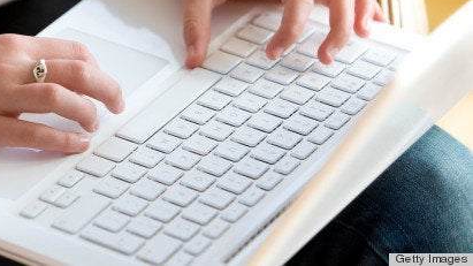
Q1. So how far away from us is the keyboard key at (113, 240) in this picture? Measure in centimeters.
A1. ~76 cm

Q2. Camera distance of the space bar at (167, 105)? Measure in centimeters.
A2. ~86 cm

